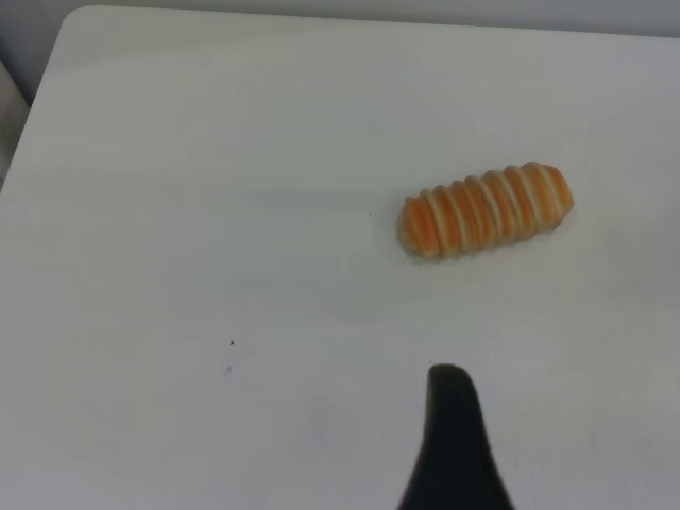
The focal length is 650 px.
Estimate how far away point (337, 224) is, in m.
0.558
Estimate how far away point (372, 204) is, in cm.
56.9
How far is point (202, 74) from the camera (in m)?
0.631
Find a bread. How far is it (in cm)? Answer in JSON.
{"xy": [502, 207], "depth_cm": 52.6}
